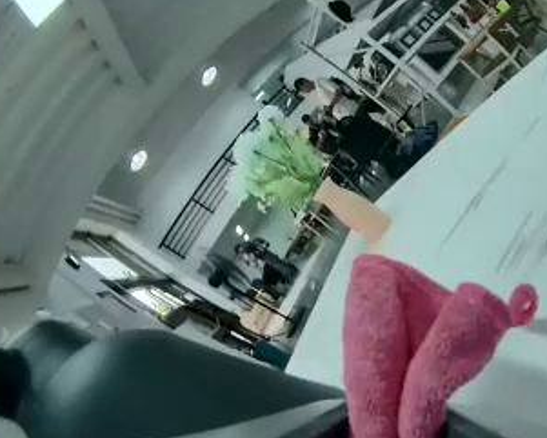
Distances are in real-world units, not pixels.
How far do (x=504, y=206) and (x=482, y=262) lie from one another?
5.9cm

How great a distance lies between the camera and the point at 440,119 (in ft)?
7.634

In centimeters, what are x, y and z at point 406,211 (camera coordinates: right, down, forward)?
(20.6, -1.6, 40.4)

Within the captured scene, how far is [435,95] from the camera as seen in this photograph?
220.9 cm

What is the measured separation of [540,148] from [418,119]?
2.711 metres

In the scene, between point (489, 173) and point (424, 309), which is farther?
point (489, 173)

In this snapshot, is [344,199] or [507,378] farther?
[344,199]

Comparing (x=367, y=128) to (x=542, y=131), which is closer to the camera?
(x=542, y=131)

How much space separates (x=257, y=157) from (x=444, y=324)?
1.433 feet

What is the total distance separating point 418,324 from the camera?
0.083 metres

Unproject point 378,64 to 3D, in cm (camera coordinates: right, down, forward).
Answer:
(88.3, -152.3, 240.0)

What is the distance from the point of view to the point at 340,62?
2763 millimetres

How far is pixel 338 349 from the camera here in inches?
13.00

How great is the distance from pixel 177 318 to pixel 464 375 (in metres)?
3.715

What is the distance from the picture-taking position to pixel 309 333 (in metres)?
0.503

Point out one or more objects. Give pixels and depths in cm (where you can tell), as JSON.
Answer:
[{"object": "cloth", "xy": [400, 386], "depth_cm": 7.3}, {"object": "kettle", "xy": [89, 378]}]

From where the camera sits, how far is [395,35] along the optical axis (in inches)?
94.98

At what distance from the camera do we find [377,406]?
0.073m
